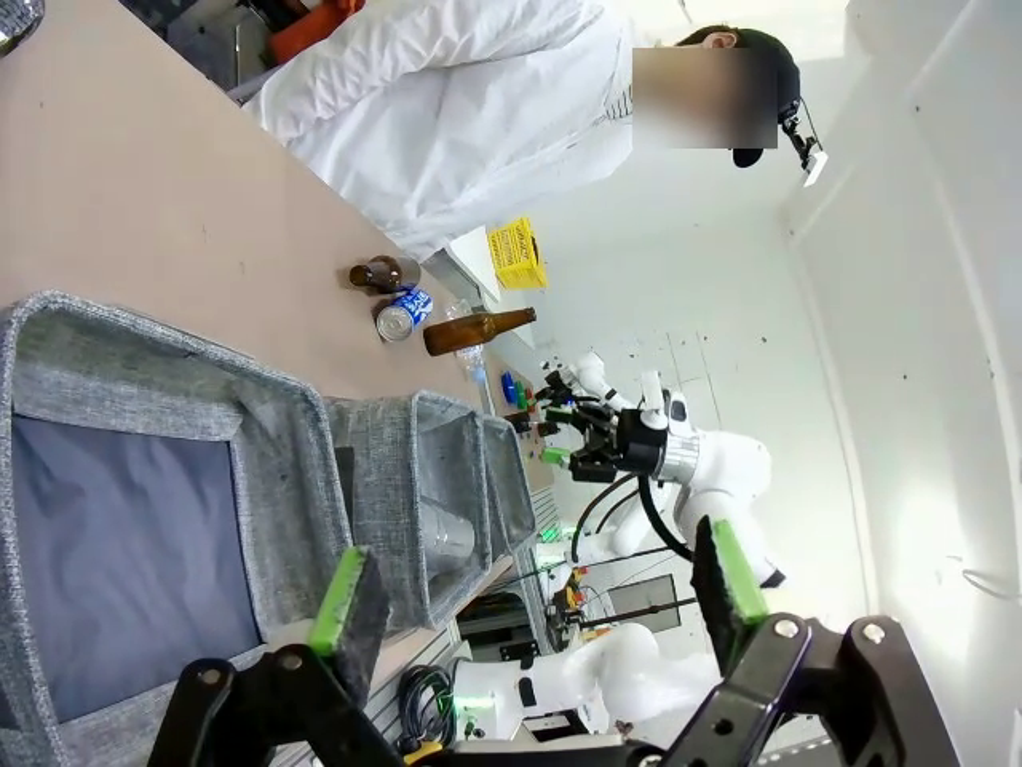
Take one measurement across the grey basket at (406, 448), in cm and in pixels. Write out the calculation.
True size ~ 20.0 cm
Edges: (403, 398), (424, 625)
Size in pixels = sqrt((424 - 403)**2 + (625 - 398)**2) = 228 px
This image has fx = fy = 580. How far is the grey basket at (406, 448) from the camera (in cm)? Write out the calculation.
Depth = focal length * true size / size in pixels = 580 * 20.0 / 228 = 50.9 cm
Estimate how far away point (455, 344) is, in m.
0.93
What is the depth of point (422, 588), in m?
0.47
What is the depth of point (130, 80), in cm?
33.2
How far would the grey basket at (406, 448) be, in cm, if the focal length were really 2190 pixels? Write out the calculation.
Depth = focal length * true size / size in pixels = 2190 * 20.0 / 228 = 192.1 cm
